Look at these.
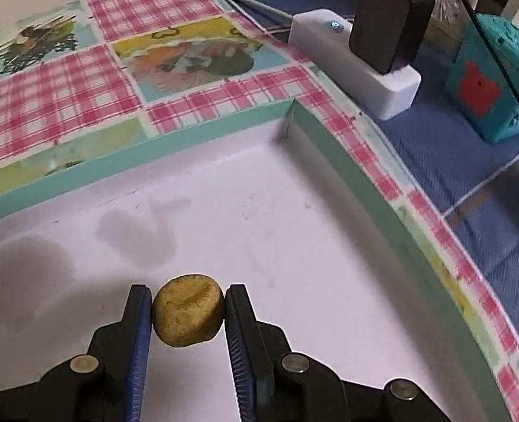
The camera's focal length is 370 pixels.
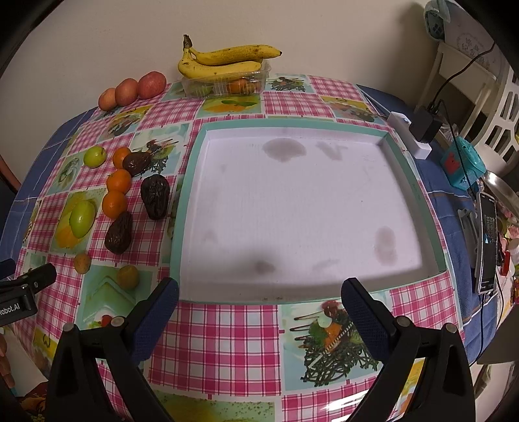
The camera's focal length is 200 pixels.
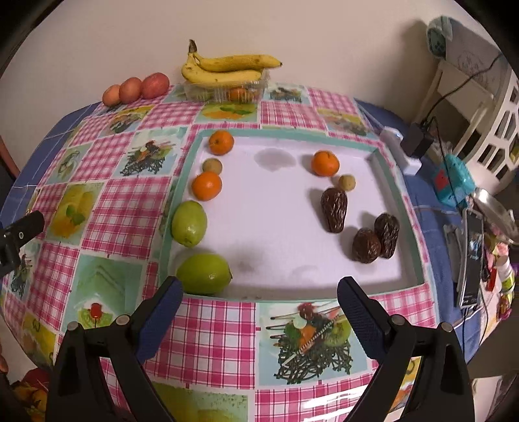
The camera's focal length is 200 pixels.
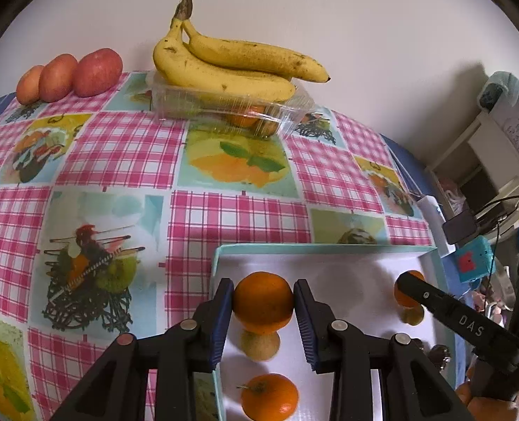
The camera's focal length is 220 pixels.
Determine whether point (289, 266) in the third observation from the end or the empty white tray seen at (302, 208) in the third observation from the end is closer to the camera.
Point (289, 266) in the third observation from the end is the nearer one.
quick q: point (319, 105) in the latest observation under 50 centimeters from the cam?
Yes
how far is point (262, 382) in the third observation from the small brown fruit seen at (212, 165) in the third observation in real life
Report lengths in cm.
Estimated: 24.6 centimeters.
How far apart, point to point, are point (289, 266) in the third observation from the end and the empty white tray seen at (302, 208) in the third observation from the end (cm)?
Looks like 6.7 centimeters.
